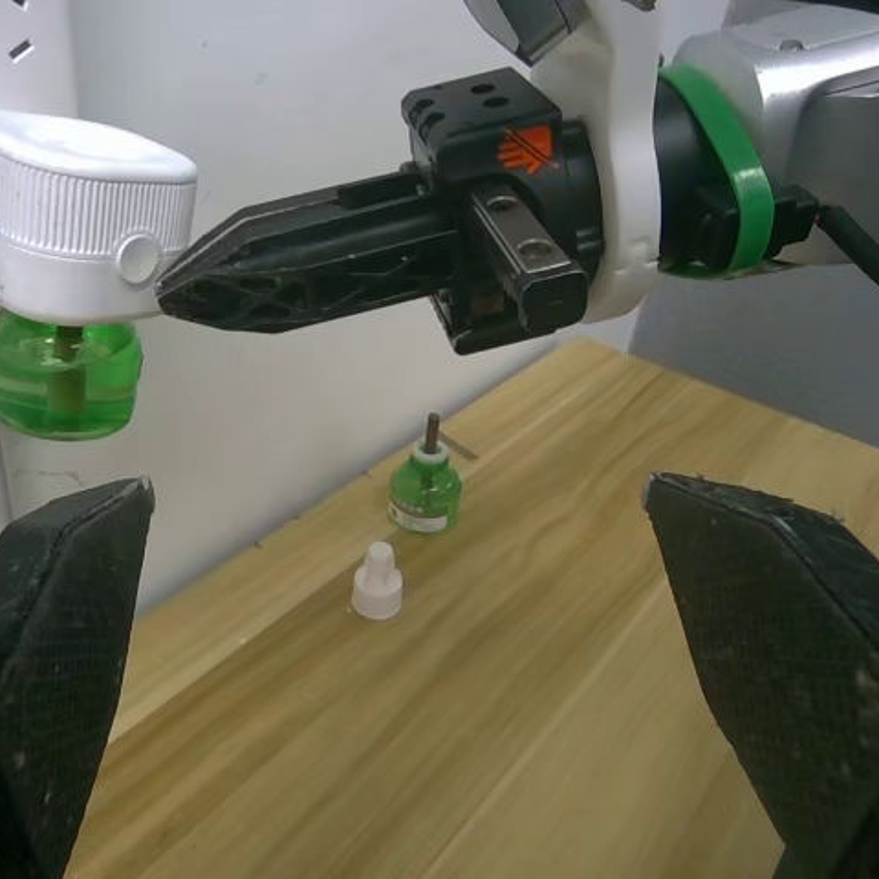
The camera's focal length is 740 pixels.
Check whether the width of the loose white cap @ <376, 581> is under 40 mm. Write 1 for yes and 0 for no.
1
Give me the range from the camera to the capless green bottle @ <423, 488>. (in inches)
18.4 in
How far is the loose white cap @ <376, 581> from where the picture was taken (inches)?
16.5 in
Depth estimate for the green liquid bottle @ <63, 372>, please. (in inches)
8.1 in
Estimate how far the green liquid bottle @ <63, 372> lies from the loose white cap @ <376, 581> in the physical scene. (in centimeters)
25.7 cm
